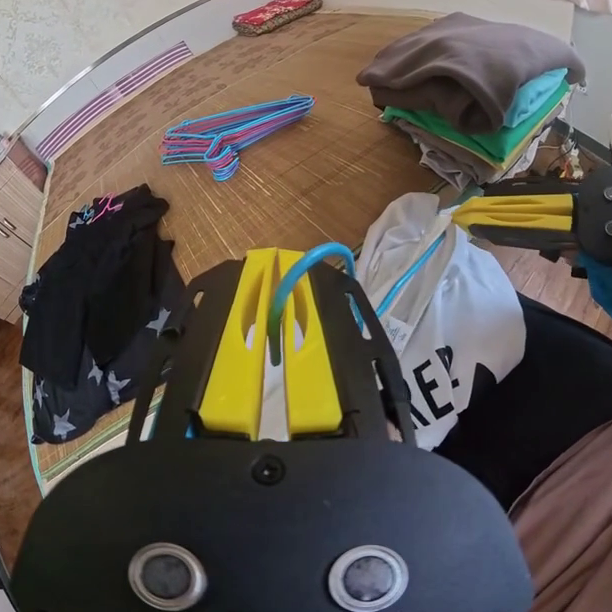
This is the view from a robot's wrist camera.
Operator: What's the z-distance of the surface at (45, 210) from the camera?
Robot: Roughly 103.5 cm from the viewpoint.
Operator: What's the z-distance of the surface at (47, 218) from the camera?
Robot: Roughly 97.9 cm from the viewpoint.
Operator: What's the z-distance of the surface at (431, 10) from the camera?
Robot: Roughly 92.2 cm from the viewpoint.
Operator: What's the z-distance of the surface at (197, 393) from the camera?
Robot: Roughly 6.9 cm from the viewpoint.
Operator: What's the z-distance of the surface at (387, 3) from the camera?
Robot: Roughly 104.1 cm from the viewpoint.
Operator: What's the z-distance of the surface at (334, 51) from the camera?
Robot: Roughly 92.3 cm from the viewpoint.
